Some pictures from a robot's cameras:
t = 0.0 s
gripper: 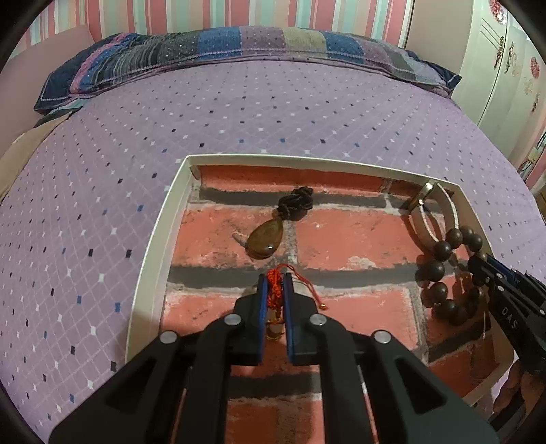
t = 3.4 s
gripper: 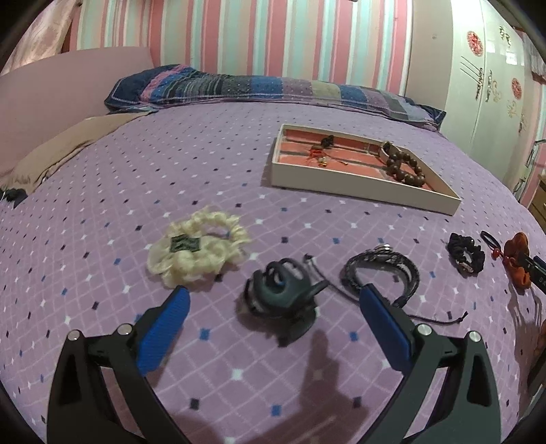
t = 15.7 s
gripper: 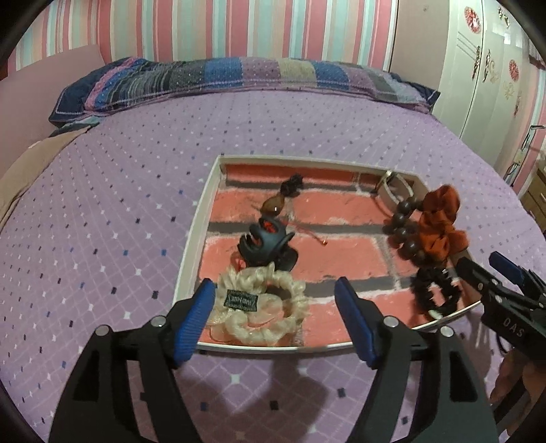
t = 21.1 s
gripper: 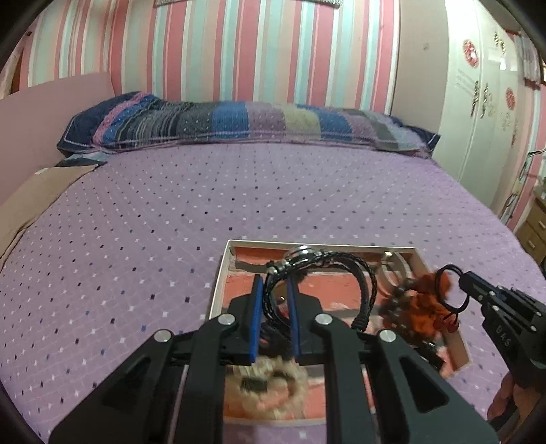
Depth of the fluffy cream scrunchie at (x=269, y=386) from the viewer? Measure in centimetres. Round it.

16

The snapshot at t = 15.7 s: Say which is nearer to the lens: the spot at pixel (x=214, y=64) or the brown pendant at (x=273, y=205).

brown pendant at (x=273, y=205)

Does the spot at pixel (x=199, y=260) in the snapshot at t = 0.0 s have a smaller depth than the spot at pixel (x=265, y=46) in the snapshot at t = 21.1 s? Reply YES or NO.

YES

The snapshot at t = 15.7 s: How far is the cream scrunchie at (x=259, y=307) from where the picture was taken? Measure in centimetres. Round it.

16

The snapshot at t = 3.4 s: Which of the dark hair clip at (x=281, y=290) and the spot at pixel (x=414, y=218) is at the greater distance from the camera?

spot at pixel (x=414, y=218)

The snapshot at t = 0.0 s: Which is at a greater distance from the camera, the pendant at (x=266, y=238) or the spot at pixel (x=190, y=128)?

spot at pixel (x=190, y=128)

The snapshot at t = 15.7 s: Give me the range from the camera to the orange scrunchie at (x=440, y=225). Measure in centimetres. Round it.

19

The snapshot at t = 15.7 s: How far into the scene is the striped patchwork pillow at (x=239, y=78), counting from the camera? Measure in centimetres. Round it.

73

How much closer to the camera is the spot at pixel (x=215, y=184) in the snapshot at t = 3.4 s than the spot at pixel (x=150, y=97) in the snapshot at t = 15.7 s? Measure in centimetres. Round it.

41

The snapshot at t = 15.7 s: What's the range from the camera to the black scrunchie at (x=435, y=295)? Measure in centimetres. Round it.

18

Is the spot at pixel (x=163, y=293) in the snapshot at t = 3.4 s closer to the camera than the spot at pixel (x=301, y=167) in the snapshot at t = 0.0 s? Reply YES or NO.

YES

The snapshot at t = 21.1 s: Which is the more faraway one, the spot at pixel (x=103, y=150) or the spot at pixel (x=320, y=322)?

spot at pixel (x=103, y=150)

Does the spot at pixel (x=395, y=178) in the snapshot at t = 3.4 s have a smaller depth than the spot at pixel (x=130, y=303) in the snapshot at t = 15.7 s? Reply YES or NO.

NO

